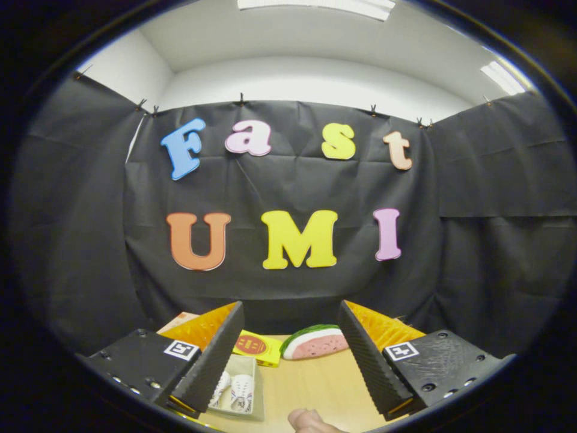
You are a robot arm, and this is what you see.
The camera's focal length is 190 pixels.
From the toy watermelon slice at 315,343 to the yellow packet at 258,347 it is 21.4 cm.
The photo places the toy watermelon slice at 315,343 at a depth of 55.4 cm.
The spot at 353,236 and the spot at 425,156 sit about 80.1 cm from each other.
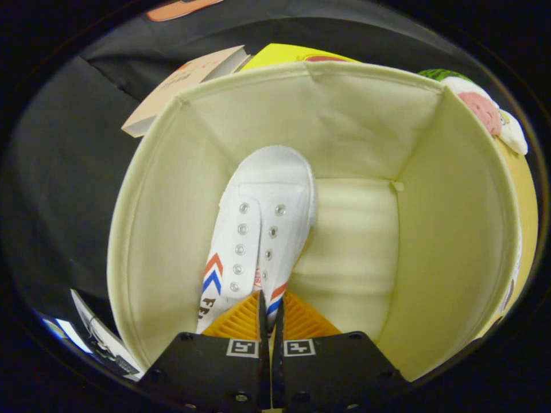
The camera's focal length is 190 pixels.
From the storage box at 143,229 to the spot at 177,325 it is 9.5 cm.
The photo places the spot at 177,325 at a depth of 10.2 cm.
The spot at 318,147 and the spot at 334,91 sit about 6.8 cm from each other.
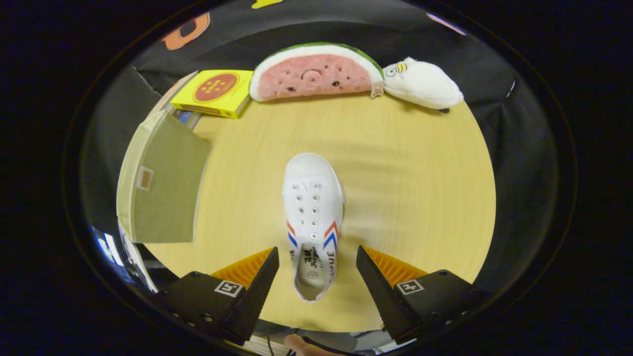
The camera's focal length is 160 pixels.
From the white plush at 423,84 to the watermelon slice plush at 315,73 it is 21.5 cm.
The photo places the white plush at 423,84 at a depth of 20.1 cm.
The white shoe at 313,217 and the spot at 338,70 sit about 30.3 cm from each other.
